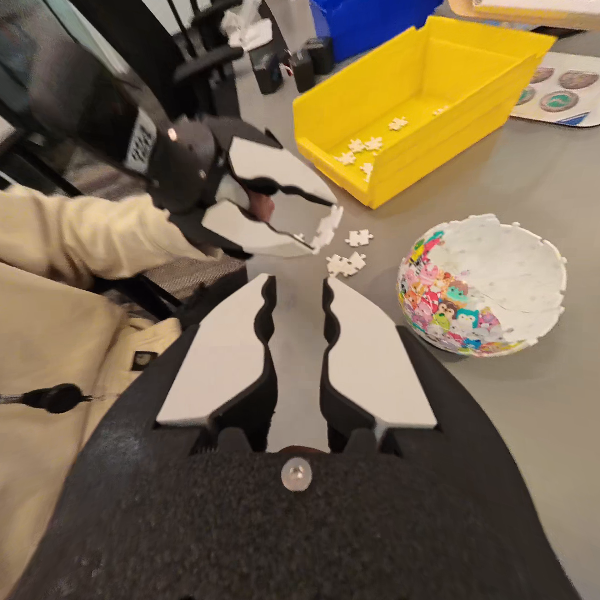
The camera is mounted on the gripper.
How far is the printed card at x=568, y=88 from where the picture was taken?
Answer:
about 39.3 centimeters
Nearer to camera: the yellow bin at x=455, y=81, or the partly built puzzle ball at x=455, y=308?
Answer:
the partly built puzzle ball
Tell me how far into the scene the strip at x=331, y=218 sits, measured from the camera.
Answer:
about 19.0 centimeters
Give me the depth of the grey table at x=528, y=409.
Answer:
about 23.9 centimeters
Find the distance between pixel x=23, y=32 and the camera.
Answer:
about 295.1 centimeters
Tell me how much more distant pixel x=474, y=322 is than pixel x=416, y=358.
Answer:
about 11.1 centimeters
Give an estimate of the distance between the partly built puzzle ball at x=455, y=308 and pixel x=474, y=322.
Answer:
about 1.7 centimeters
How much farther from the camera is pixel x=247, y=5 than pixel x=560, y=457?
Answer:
about 66.1 centimeters
